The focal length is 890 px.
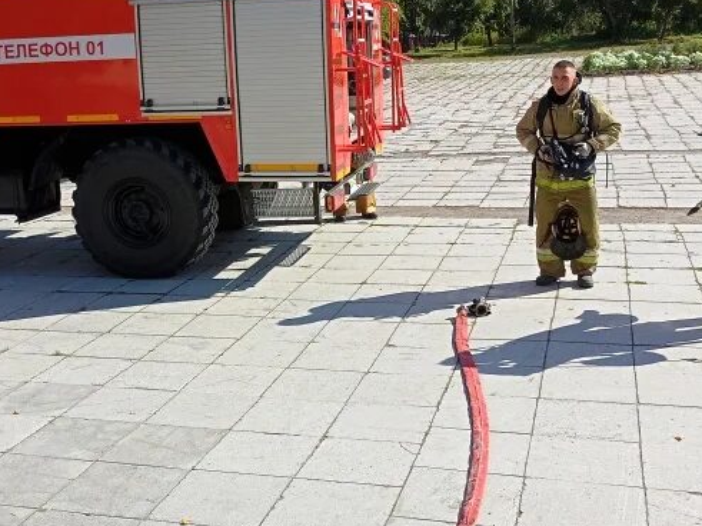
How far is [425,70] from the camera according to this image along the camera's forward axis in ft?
119

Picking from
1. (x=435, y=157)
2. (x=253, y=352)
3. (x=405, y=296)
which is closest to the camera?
(x=253, y=352)

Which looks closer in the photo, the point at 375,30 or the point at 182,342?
the point at 182,342

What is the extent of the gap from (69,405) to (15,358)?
103 cm

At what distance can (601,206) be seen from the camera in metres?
9.57

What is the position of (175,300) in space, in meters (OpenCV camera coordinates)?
(-1.37, 0.29, 6.93)

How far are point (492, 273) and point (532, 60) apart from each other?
33379mm

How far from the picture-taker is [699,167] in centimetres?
1162

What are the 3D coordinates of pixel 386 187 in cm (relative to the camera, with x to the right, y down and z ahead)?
(45, -96, 1134)

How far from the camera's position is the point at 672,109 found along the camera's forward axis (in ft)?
59.3

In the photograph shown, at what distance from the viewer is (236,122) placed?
273 inches

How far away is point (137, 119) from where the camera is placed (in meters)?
7.04

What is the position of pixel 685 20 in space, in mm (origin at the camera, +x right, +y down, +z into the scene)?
(18201, -13227, 48655)

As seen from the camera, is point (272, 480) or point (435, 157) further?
point (435, 157)

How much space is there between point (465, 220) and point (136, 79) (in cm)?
385

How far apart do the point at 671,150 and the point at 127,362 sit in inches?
389

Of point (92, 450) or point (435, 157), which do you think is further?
point (435, 157)

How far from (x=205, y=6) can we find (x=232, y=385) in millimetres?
3142

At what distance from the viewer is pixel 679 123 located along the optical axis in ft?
52.3

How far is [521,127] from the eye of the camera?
6.74 meters

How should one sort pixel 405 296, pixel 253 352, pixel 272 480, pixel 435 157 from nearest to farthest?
1. pixel 272 480
2. pixel 253 352
3. pixel 405 296
4. pixel 435 157

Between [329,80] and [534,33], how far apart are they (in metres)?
50.0

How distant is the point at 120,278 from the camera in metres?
7.54
